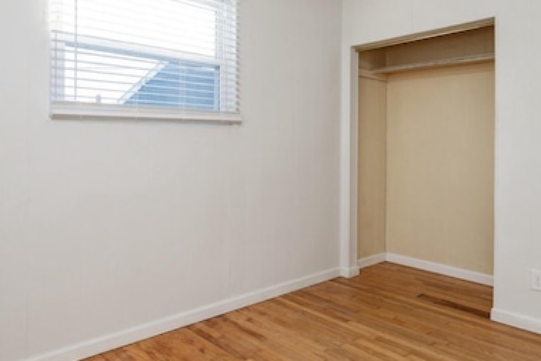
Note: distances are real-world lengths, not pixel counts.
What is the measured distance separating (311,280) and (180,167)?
1.64m

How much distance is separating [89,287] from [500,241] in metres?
2.66

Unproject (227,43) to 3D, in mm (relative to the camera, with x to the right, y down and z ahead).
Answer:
(-305, -989, 3051)

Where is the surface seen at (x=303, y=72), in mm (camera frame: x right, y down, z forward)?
(280, -923, 3602)

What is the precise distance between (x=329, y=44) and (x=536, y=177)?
77.2 inches

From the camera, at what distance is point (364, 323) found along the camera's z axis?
9.90 feet

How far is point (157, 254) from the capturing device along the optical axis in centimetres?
280

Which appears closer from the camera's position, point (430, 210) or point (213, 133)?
point (213, 133)

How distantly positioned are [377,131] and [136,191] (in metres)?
2.70

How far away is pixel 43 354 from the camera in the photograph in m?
2.38

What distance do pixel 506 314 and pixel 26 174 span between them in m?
3.09

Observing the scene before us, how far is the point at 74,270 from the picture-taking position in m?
2.46

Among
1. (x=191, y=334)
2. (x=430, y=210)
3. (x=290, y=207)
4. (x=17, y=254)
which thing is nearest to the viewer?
(x=17, y=254)

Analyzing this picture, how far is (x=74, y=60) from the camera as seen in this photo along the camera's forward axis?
92.7 inches

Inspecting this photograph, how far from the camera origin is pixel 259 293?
11.2 ft

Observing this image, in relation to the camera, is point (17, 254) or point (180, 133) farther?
point (180, 133)

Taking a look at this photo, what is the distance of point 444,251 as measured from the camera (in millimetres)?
4182

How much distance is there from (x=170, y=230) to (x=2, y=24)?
4.88ft

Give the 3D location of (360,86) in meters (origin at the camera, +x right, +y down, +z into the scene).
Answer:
(0.88, -0.93, 4.19)

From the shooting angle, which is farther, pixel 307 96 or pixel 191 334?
pixel 307 96

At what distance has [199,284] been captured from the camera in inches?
119

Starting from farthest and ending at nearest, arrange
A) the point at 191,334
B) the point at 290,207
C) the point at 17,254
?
1. the point at 290,207
2. the point at 191,334
3. the point at 17,254

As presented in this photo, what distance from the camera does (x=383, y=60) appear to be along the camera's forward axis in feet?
14.5
